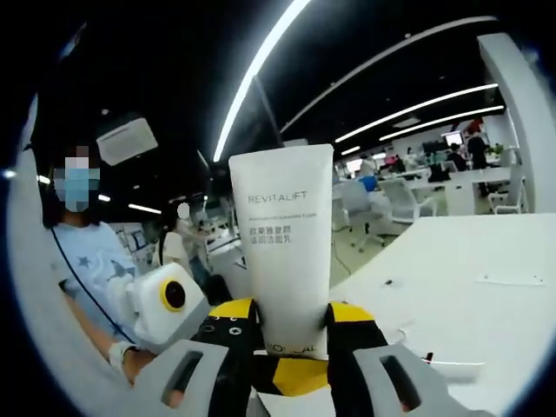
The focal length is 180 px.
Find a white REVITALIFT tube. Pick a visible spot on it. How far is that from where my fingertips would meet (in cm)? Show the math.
Where the fingertips would meet: at (304, 292), depth ~ 12.8 cm
White REVITALIFT tube: at (282, 234), depth ~ 8.6 cm
Forward = object depth - fingertip depth = 8.6 - 12.8 = -4.2 cm
Right of the fingertips ~ -1.4 cm
Down from the fingertips ~ -4.7 cm
Distance = sqrt(forward**2 + right**2 + down**2) = sqrt((-4.2)**2 + (-1.4)**2 + (-4.7)**2) = 6.5 cm
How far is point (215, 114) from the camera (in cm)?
242.9
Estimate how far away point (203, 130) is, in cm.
274.7
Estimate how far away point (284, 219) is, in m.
0.09
